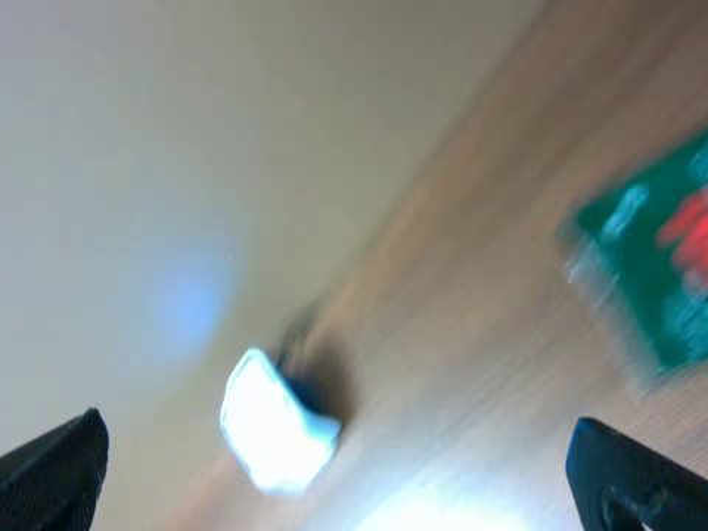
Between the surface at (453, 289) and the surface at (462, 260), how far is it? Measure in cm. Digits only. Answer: 2.9
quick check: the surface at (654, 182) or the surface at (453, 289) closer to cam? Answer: surface at (654, 182)
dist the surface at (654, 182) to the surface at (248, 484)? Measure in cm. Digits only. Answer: 59.2
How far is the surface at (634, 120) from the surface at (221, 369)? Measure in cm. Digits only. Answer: 52.2
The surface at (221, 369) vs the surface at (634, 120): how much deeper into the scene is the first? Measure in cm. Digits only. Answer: 25.3
